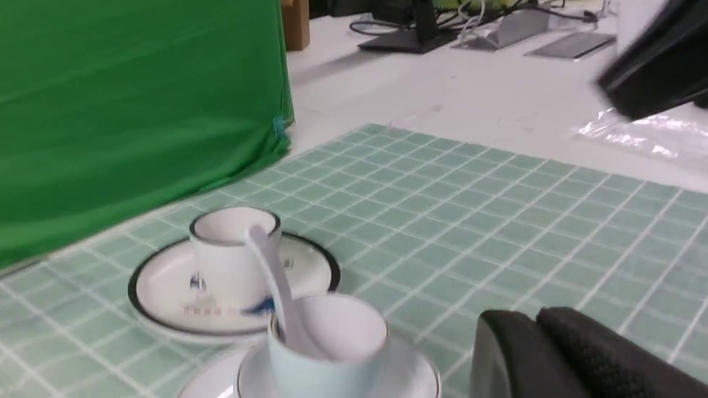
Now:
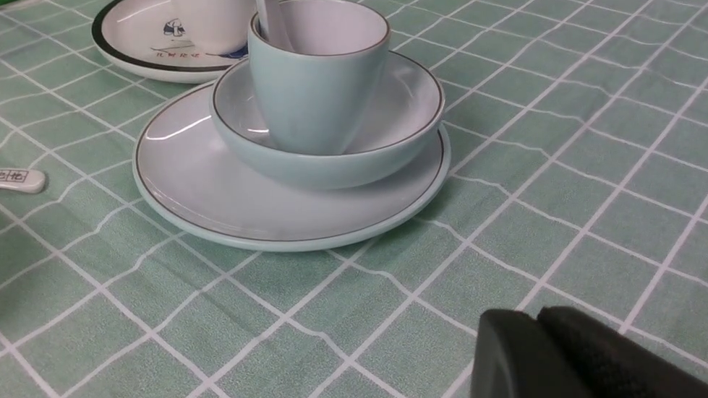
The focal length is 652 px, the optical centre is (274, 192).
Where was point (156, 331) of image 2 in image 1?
out of view
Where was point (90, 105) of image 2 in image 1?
[124, 365]
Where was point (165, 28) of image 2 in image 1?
[191, 282]
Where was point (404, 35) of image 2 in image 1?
[403, 290]
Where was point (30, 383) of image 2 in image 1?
out of view
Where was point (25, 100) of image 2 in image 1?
[66, 361]
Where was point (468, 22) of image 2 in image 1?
[461, 277]
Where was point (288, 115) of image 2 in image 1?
out of view
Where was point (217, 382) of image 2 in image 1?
out of view
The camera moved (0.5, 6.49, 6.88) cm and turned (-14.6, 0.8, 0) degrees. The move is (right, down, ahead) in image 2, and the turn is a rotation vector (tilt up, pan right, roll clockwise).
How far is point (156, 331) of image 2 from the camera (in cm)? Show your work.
Match in image 1: out of view, so can't triangulate
Depth by eye ≈ 29.6 cm
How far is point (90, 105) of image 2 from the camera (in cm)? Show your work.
Match in image 1: (124, 365)
Lens distortion: small
Without the rotation = (124, 365) rotated by (14.6, -0.8, 0) degrees = (120, 195)
Disparity in y = 195 − 105 = 90 px
Pixels from centre = 195 − 192 = 3 px
Depth = (focal length × move down − pixels from centre × move ahead) / disparity = (652 × 6.49 − 3 × 6.88) / 90 = (4231.48 − 20.64) / 90 = 4210.84 / 90 = 46.8 cm
